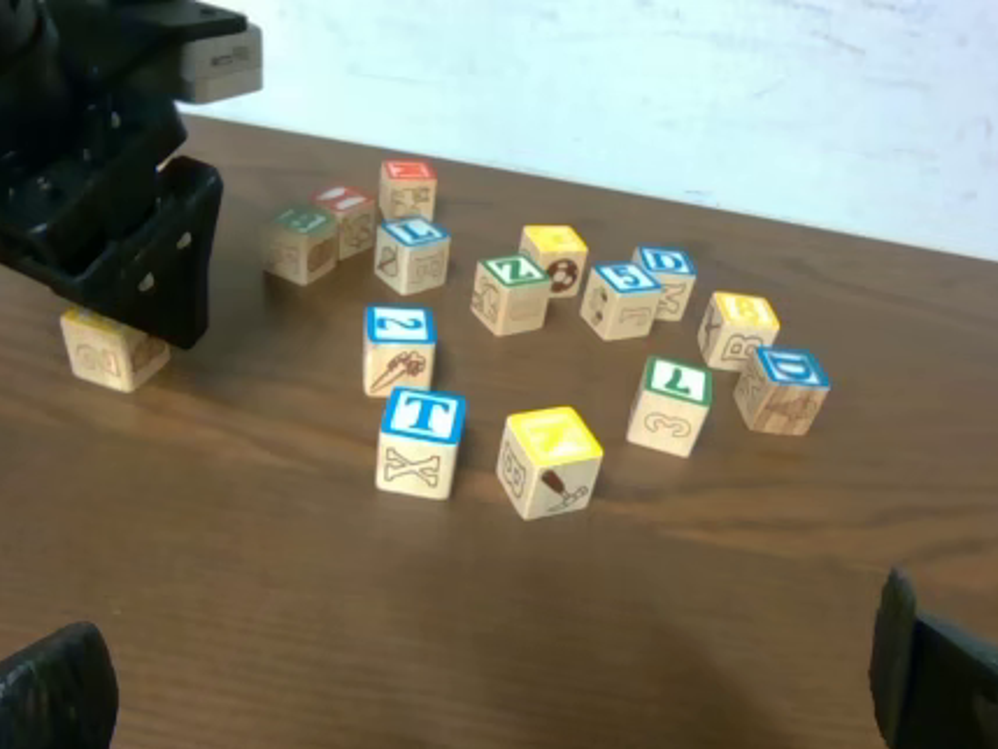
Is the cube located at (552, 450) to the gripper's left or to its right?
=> right
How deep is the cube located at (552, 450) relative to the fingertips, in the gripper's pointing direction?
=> 181 millimeters
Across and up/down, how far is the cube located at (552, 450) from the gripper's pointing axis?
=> 24 millimeters to the right, then 59 millimeters down
